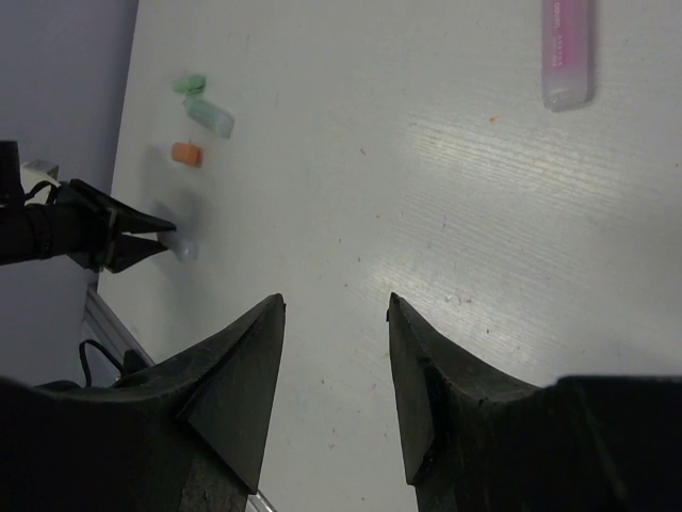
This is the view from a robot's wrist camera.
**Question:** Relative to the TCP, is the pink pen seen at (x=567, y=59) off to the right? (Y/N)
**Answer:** Y

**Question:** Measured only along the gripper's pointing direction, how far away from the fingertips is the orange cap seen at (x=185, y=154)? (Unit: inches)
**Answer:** 12.6

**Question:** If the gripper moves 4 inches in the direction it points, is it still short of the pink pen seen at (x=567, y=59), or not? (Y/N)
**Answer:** Y

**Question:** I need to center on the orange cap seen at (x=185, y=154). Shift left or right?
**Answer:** left

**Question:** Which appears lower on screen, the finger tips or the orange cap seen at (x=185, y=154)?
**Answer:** the finger tips

